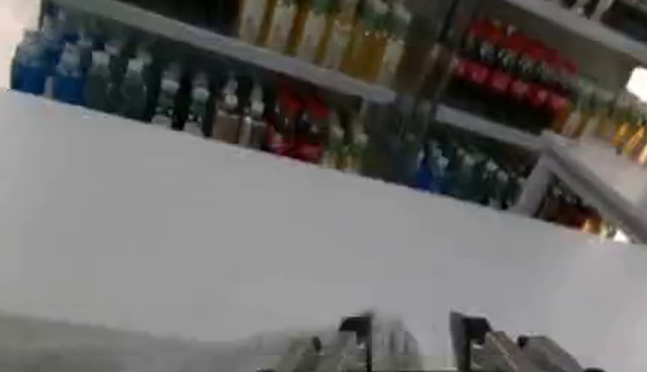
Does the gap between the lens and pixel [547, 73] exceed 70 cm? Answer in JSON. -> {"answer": true}
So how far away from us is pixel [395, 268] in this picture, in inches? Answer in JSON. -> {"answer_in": 17.1}
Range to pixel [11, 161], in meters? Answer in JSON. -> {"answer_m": 0.402}
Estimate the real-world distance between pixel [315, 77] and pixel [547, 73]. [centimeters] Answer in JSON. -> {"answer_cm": 68.0}
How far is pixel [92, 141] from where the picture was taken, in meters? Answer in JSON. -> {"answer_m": 0.464}
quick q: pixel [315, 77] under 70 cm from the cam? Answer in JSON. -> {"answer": false}
